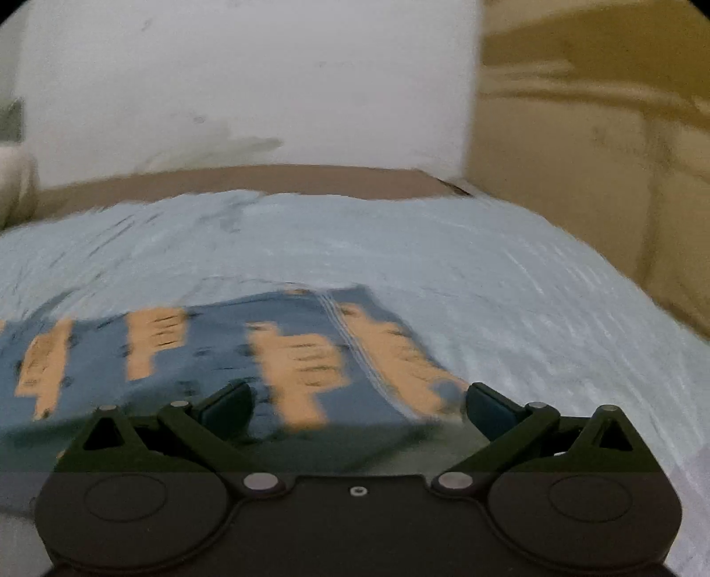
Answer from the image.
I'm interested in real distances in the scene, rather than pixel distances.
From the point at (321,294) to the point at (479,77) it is 1.236 metres.
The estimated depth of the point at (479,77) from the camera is 0.988 metres.
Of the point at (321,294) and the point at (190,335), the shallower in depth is the point at (190,335).
